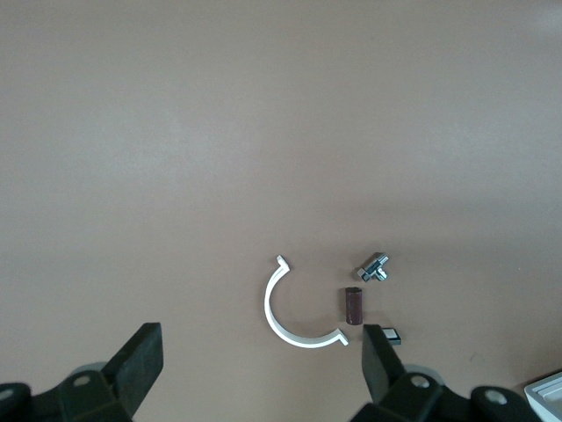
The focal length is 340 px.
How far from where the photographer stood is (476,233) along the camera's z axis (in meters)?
0.607

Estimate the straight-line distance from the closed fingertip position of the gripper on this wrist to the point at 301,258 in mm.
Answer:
449

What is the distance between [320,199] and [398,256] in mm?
174

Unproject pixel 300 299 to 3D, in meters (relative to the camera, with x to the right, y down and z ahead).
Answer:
(0.031, 0.154, 0.619)

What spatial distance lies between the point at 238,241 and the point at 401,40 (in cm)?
44.0

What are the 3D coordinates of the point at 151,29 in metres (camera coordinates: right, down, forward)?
(-0.221, -0.309, 0.563)

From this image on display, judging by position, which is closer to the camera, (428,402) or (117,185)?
(428,402)

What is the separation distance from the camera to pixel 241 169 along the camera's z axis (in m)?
0.591

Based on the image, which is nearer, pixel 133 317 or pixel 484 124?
pixel 484 124

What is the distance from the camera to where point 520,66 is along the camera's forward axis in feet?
1.876

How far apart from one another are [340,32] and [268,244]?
379mm

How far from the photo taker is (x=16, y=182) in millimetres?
592

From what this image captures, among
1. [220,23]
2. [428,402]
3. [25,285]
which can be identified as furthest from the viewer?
[25,285]

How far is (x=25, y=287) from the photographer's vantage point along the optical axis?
2.015 feet

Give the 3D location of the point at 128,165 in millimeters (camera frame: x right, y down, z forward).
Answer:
(-270, -85, 590)

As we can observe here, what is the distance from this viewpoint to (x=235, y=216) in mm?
601

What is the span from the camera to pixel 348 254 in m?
0.610

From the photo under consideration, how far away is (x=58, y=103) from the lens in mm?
576

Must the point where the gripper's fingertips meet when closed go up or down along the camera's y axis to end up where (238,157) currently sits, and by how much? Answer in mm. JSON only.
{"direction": "up", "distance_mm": 161}

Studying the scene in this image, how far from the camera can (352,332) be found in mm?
627

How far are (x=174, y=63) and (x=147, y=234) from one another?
29.7 cm

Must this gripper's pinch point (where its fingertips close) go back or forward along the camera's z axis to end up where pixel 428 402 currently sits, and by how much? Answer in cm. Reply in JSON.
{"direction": "back", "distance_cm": 6.9}

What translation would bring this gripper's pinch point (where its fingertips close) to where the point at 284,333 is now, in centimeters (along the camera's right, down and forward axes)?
(1.2, 15.2, 44.9)

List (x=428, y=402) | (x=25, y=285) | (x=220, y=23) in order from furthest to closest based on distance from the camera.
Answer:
1. (x=25, y=285)
2. (x=220, y=23)
3. (x=428, y=402)

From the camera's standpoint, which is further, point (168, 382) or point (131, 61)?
point (168, 382)

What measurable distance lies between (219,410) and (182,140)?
1.662 feet

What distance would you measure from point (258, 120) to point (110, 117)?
255mm
